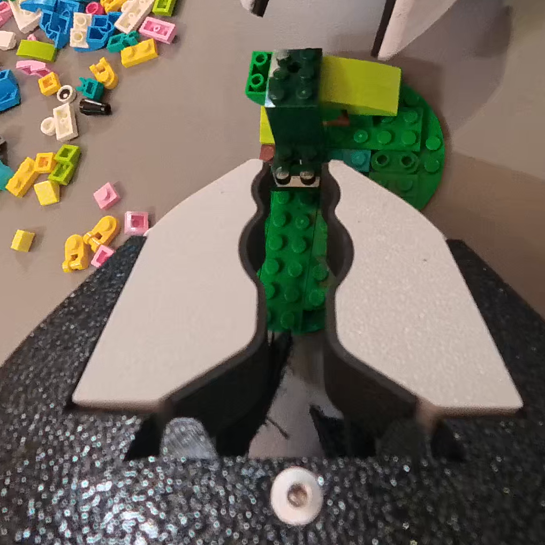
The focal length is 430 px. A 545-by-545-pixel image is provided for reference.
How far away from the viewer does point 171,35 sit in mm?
172

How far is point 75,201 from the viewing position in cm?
18.1

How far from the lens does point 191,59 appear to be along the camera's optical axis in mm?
174

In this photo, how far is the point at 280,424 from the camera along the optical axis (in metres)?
0.148

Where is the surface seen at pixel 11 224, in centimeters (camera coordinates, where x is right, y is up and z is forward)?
(-11.0, 2.4, 18.8)

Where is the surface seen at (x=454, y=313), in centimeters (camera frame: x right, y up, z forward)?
(3.3, -0.6, 7.8)

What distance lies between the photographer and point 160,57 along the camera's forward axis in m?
0.178

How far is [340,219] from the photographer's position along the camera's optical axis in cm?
9.8

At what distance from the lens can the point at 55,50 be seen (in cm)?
19.2

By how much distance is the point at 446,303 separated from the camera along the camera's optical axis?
8.0 centimetres

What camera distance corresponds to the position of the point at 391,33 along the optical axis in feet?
0.333
